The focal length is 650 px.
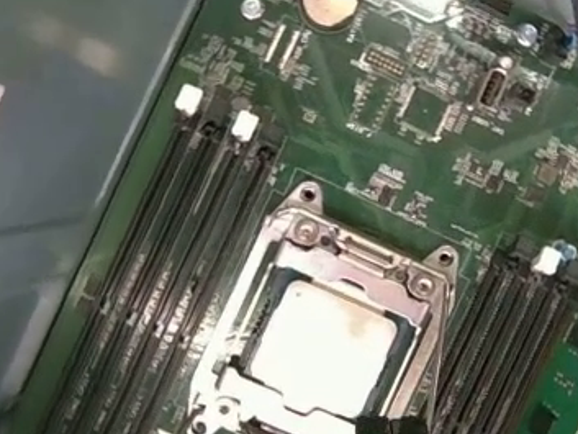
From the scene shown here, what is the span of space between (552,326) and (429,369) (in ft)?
0.157

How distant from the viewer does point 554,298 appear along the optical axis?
0.232 metres

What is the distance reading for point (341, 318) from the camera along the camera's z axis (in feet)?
0.756

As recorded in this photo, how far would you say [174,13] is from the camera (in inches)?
8.59

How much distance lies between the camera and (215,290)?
0.238 m

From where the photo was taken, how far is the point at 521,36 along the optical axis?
0.754ft

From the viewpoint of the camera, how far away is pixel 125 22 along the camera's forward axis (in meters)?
0.180

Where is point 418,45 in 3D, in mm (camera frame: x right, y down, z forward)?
(47, -63, 232)

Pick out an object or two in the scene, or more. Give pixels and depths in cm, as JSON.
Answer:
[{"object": "cpu cover", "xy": [357, 248], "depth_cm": 23.1}]

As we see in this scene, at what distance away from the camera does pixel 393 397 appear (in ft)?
0.774

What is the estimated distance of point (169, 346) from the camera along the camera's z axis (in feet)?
0.779

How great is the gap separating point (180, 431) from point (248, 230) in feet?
0.252

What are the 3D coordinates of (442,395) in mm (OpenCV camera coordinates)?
(57, 66, 237)

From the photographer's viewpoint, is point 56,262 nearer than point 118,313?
Yes

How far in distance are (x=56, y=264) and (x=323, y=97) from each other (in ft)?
0.349

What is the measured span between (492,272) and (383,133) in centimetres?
6.4
